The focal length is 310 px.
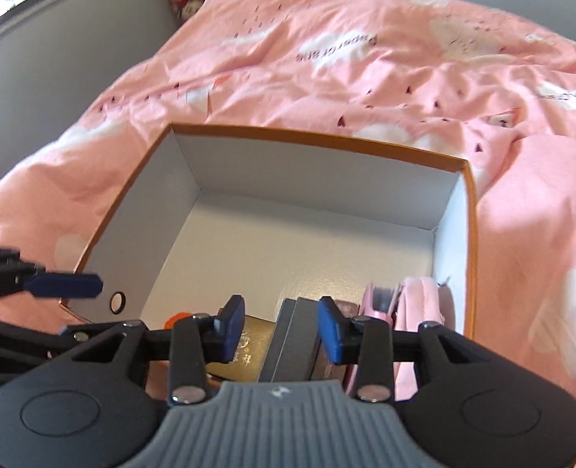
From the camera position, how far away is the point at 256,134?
0.29 metres

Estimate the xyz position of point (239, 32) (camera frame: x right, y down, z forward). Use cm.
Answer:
(-14.0, -59.1, 78.1)

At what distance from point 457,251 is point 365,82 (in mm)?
386

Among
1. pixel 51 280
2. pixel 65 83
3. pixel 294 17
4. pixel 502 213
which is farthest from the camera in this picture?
pixel 65 83

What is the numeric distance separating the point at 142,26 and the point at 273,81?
1.60 metres

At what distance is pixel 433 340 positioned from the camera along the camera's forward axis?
0.08 m

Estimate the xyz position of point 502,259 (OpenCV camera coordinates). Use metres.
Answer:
(0.216, 0.026, 0.264)

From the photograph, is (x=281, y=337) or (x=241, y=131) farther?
(x=241, y=131)

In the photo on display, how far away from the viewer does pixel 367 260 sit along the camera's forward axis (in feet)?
1.06

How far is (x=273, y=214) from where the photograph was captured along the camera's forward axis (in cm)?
36.7

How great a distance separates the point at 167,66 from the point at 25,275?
0.67 metres

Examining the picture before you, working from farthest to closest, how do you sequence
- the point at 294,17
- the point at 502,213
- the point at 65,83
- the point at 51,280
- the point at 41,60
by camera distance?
the point at 65,83 > the point at 41,60 > the point at 294,17 > the point at 502,213 > the point at 51,280

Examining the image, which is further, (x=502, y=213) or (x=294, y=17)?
(x=294, y=17)

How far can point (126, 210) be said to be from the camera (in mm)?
269

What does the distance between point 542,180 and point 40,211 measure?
583 mm

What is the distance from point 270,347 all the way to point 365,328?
0.448 ft

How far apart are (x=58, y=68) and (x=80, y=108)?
26.7 cm

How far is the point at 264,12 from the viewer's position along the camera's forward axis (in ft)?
2.65

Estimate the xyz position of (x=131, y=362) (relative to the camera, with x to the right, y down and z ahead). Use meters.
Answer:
(-0.038, 0.032, 0.066)

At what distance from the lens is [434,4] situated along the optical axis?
0.70m

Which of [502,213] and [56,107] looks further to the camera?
[56,107]

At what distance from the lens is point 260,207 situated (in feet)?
1.23

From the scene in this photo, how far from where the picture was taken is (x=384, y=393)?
0.183 feet
